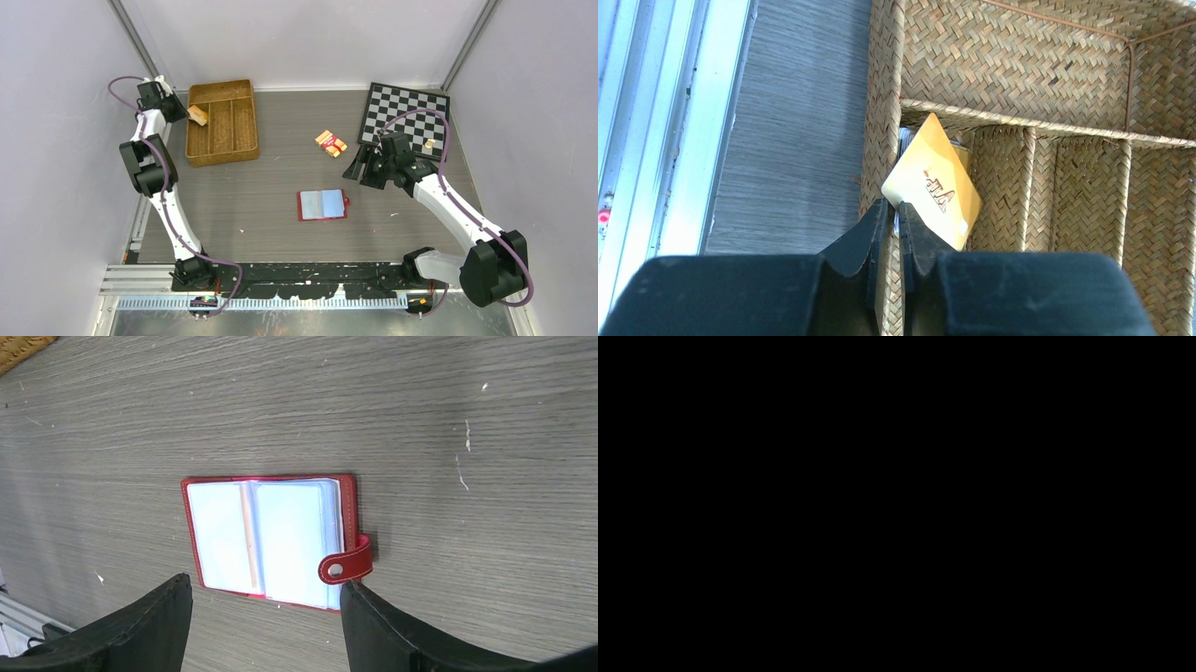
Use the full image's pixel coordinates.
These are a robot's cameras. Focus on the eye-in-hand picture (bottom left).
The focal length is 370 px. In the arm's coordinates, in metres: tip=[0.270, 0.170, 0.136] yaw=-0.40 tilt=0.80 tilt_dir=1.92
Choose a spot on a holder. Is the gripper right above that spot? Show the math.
Holder: pixel (268, 540)
Where the gripper would land: (375, 518)
Gap right in the image ~ -0.079 m
Gap up in the image ~ -0.029 m
Image right, in the arm's axes = (cos(yaw), sin(yaw)) = (cos(-0.40), sin(-0.40)) = (0.921, -0.389)
Image up, in the arm's axes = (-sin(yaw), cos(yaw)) = (0.389, 0.921)
Move = gap right * image right + gap up * image up = -0.079 * (0.921, -0.389) + (-0.029) * (0.389, 0.921) = (-0.084, 0.004) m
New position = tip + move = (0.270, 0.170) + (-0.084, 0.004) = (0.186, 0.174) m
Distance to move = sqrt((-0.084)**2 + 0.004**2) = 0.084 m
Lined up (within 0.02 m)? 0.084 >= 0.02, so no
